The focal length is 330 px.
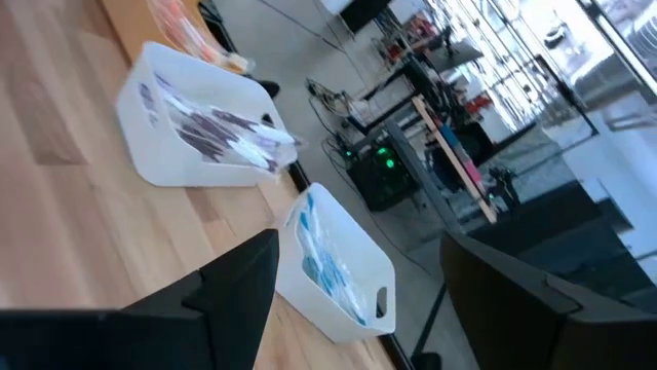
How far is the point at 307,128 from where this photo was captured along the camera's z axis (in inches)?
118.31

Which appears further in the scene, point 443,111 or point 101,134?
point 443,111

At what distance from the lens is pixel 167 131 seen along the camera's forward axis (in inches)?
12.36

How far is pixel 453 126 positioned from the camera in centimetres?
347.4

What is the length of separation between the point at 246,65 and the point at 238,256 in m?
0.451

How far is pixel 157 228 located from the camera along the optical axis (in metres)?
0.337

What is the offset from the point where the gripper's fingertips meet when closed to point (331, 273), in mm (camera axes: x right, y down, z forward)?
(-7, 95, 327)

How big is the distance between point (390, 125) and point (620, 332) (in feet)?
11.478

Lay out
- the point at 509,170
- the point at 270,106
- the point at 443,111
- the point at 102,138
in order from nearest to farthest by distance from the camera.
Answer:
the point at 102,138, the point at 270,106, the point at 443,111, the point at 509,170

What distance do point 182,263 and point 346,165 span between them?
2952 mm

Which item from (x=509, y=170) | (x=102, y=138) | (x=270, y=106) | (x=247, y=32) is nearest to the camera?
(x=102, y=138)

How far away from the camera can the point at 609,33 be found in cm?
366.6

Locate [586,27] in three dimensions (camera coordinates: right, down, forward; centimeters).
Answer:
(294.3, -181.6, 376.3)

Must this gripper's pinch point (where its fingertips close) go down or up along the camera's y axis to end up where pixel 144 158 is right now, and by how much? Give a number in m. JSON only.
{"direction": "up", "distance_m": 0.047}

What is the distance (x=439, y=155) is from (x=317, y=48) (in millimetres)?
2318

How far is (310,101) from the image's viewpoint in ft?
11.336

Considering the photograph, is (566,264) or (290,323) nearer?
(290,323)

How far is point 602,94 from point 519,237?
188.9 cm

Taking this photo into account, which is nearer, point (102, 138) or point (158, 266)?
point (158, 266)

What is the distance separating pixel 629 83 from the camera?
3.637 metres

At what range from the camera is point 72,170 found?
30.2cm

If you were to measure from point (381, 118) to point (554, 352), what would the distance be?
12.123 feet

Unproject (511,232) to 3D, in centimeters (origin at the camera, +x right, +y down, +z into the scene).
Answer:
(205.7, 51.5, 371.9)

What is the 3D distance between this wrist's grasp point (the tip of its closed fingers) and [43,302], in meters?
0.258

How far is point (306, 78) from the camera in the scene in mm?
3691

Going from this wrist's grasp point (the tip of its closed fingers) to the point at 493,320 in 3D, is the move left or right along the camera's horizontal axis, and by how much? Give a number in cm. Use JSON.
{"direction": "right", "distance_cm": 2.8}

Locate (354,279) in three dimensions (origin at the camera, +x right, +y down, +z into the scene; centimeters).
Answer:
(4.2, 14.6, 53.0)
